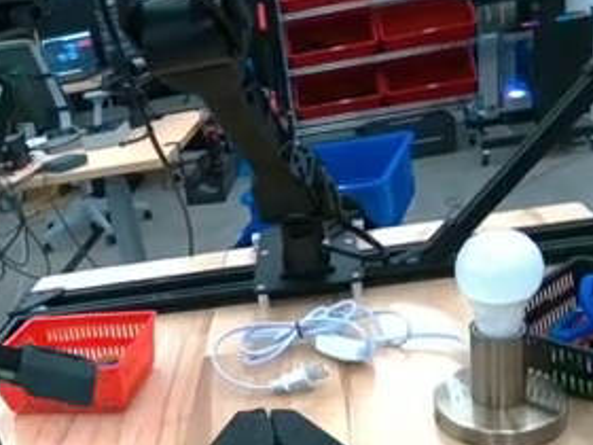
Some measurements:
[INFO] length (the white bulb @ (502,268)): 79 mm.
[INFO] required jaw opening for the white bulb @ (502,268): 55 mm.
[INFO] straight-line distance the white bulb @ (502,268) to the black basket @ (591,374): 127 mm.
